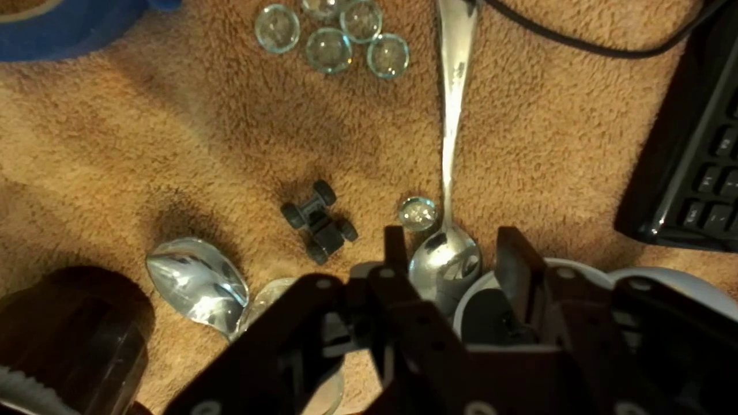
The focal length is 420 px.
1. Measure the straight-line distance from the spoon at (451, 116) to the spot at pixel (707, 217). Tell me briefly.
About 5.7 in.
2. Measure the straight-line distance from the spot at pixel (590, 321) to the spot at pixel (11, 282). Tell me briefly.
About 9.7 in.
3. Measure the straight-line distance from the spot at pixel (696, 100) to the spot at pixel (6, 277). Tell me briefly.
About 13.4 in.
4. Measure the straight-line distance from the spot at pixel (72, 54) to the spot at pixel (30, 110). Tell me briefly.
About 1.4 in.
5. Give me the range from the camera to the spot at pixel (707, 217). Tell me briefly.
The camera is 8.7 in from the spot at pixel (707, 217).
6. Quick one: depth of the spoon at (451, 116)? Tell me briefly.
About 8.0 in.
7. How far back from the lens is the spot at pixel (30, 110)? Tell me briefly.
The camera is 7.0 in from the spot at pixel (30, 110).
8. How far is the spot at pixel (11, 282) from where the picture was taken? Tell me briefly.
Depth: 8.0 in.
